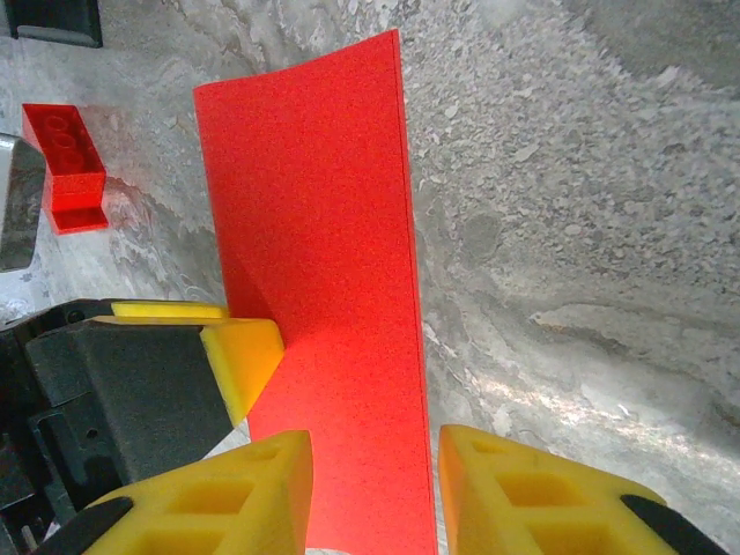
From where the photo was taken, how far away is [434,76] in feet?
0.379

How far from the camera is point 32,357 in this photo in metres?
0.128

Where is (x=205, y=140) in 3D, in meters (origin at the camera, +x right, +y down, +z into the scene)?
(-0.071, -0.058, 0.191)

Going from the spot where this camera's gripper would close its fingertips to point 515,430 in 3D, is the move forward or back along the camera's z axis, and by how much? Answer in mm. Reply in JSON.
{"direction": "forward", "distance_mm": 30}

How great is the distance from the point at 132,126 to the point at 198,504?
0.252 m

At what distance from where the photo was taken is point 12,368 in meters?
0.134

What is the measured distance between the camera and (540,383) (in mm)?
114

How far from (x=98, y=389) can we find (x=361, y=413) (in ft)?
0.279

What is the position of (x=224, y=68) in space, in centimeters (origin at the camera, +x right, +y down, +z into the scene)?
(-5.9, -8.4, 18.0)

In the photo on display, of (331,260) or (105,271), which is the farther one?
(105,271)

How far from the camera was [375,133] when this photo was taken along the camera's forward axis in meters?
0.133

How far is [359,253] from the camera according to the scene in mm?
148

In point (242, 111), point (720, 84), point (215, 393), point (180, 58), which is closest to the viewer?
point (720, 84)

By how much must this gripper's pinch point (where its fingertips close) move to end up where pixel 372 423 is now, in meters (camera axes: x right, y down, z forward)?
(-0.001, 0.017, 0.069)

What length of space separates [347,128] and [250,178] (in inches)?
2.11

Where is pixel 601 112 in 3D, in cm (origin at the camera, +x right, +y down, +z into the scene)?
(4.7, -3.3, 9.0)

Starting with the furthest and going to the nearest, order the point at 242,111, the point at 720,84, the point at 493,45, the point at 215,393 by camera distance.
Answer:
the point at 242,111 → the point at 215,393 → the point at 493,45 → the point at 720,84

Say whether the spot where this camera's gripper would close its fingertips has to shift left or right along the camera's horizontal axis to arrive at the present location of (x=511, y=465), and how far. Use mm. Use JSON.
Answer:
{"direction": "right", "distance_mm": 22}

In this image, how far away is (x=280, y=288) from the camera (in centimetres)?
17.7

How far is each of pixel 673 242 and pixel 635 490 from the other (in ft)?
0.159

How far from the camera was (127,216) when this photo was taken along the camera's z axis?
300 millimetres

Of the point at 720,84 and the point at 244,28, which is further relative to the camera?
the point at 244,28

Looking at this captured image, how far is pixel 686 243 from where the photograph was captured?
0.280 feet

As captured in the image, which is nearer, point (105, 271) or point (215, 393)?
point (215, 393)

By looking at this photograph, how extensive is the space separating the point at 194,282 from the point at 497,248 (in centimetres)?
18.7

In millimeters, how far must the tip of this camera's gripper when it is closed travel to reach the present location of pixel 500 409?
47

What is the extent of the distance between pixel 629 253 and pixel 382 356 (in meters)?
0.084
